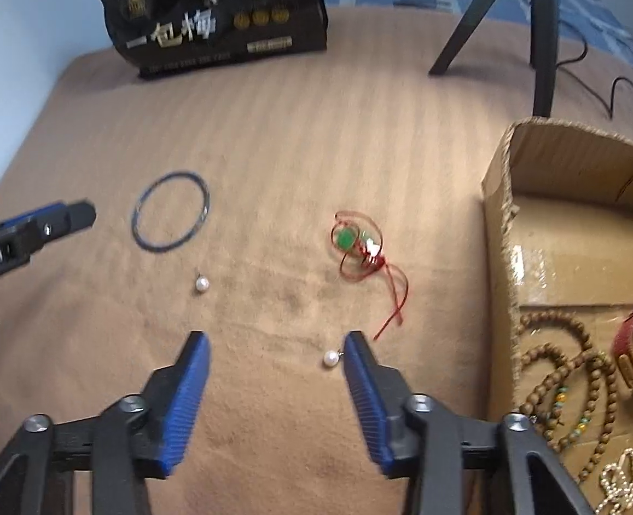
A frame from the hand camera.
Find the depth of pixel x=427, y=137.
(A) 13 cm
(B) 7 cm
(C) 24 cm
C
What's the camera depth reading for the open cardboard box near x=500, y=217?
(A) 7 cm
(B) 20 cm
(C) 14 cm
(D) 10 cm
C
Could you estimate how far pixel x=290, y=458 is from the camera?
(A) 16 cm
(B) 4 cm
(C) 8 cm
A
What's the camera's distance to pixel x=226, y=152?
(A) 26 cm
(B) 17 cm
A
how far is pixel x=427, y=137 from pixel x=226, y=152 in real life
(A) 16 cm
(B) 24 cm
A
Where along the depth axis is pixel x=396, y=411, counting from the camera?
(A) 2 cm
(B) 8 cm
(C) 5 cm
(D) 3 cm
B
